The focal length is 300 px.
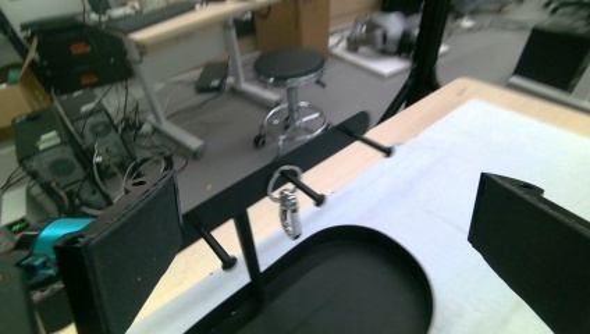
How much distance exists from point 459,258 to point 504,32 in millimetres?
3240

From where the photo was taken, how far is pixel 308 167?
225 millimetres

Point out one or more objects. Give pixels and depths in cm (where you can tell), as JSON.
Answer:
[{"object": "thin upright post", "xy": [248, 253], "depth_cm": 25.4}, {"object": "flat crossbar", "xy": [278, 178], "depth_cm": 21.1}, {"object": "ring", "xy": [288, 205]}]

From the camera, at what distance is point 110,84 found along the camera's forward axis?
2.355m

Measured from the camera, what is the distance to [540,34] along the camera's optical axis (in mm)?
1758

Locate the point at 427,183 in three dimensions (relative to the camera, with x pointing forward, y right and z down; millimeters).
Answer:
(446, 196, 23)

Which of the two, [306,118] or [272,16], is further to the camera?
[272,16]

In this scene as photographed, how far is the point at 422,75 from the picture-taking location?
1.128 meters

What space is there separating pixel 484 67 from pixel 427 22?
1.344m

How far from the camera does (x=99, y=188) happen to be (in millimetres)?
1288

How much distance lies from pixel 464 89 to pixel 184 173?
1277mm

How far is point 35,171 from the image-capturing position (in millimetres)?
1113

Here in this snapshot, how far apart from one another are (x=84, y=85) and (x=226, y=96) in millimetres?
1122

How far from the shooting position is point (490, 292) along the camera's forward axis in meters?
0.320

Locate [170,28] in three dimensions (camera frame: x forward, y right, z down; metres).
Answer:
(1.137, -0.473, -0.525)

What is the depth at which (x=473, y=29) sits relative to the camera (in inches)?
111.76

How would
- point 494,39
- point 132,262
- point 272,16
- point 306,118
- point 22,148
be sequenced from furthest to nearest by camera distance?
1. point 494,39
2. point 272,16
3. point 306,118
4. point 22,148
5. point 132,262

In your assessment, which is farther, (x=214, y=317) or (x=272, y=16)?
(x=272, y=16)
